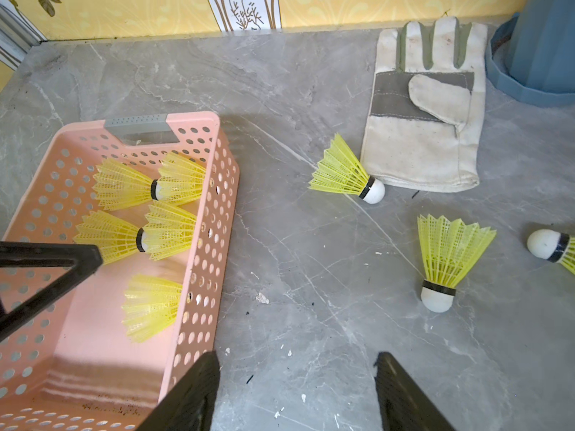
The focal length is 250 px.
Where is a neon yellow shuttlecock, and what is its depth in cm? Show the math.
Pixel: (341, 174)
Endpoints: (321, 159), (384, 191)
Size in the image = √((384 − 321)² + (191 − 159)²) = 71 px
True size ≈ 7.7 cm
Distance = focal length × true size / size in the image = 250 × 7.7 / 71 = 27.1 cm
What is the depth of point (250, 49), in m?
0.424
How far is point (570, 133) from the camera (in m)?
0.282
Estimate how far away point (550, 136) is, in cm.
28.4
